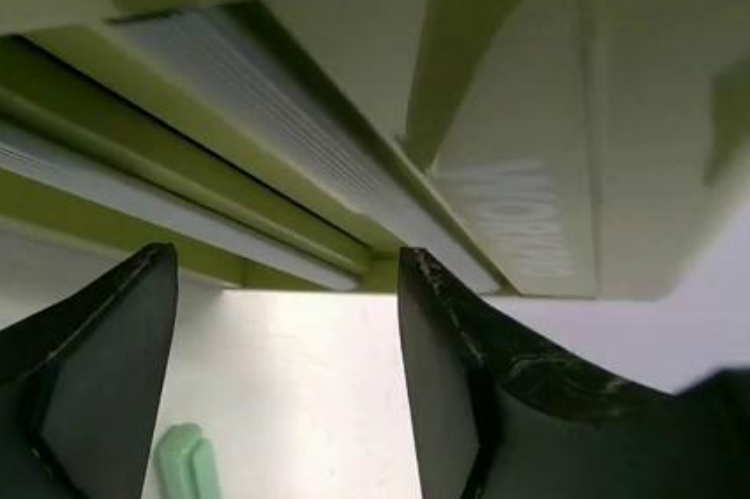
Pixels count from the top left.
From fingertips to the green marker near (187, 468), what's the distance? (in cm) ~18.7 centimetres.
